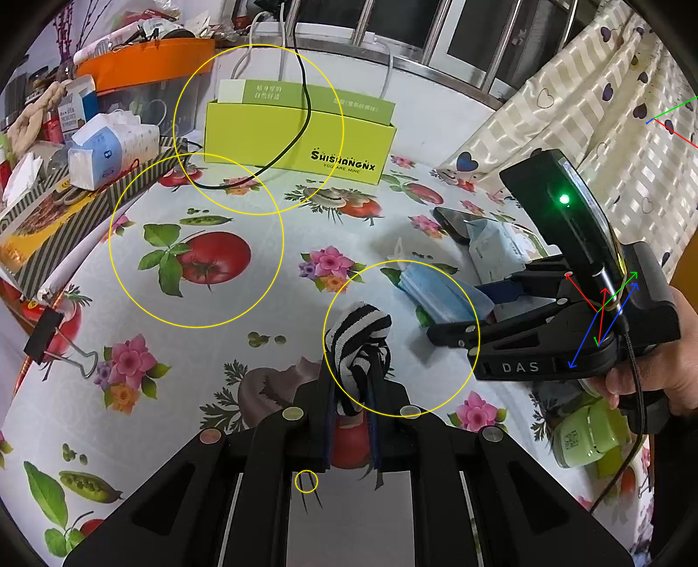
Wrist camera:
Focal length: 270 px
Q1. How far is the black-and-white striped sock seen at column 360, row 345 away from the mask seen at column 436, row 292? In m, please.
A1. about 0.117 m

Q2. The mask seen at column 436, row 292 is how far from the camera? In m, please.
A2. about 0.205 m

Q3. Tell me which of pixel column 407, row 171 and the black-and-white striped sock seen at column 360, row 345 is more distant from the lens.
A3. pixel column 407, row 171

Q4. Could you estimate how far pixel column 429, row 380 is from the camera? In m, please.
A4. about 0.180 m

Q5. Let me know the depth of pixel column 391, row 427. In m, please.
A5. about 0.076 m

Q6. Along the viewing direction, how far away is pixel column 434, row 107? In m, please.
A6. about 0.429 m

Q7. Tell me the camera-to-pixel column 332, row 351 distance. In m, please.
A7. about 0.108 m

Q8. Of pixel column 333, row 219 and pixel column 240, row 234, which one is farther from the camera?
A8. pixel column 333, row 219

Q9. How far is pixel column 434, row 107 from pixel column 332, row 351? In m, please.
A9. about 0.545 m

